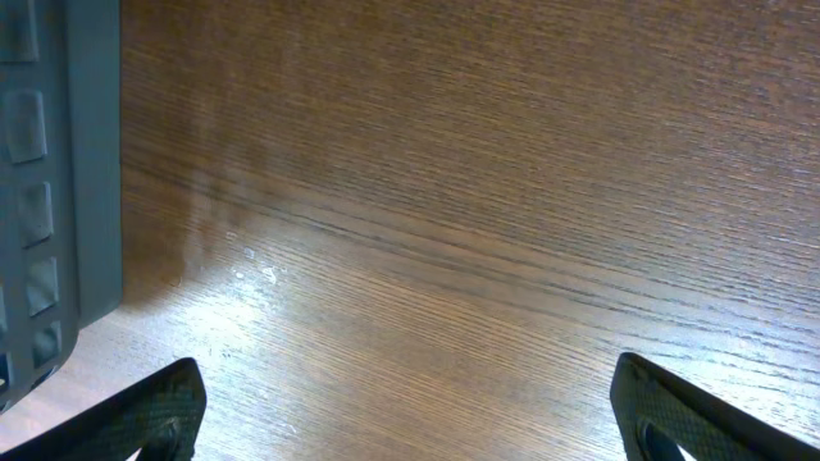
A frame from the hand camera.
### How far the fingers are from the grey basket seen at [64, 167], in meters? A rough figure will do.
0.18 m.

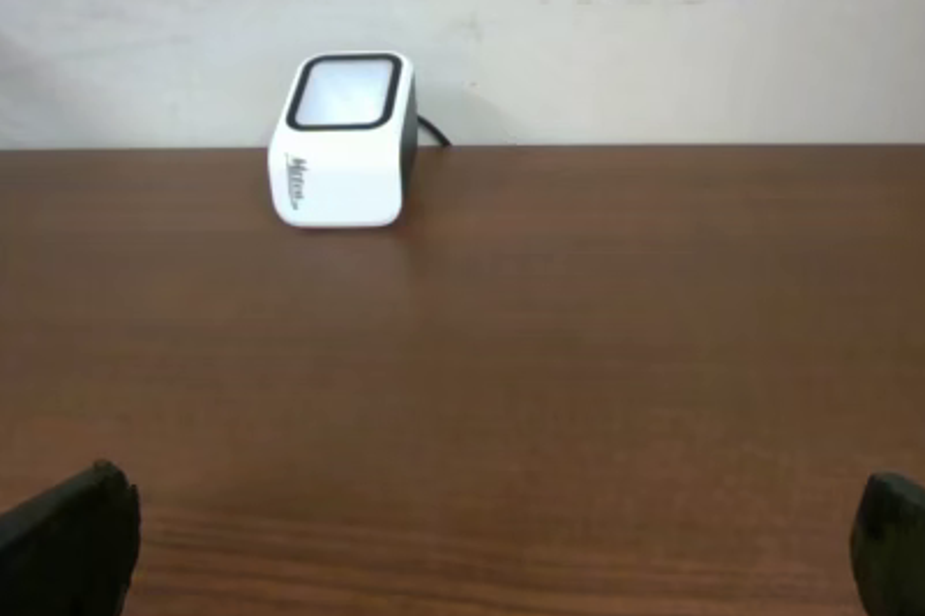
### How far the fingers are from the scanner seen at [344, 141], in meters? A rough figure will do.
0.42 m.

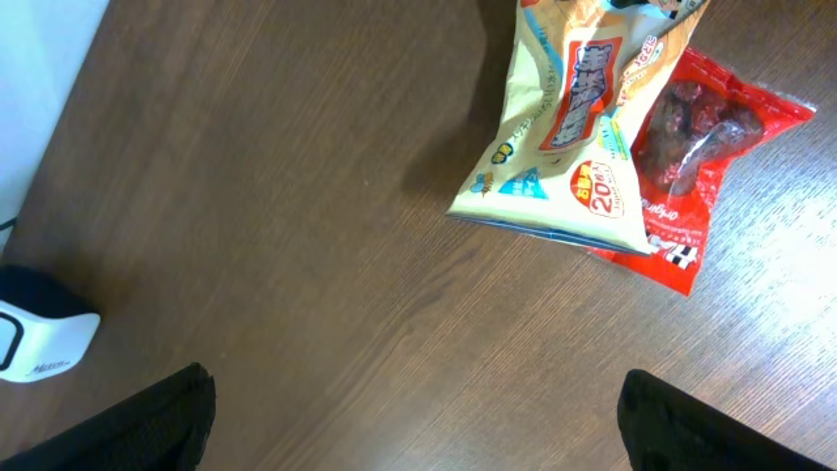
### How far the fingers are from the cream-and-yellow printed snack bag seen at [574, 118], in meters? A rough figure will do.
0.25 m.

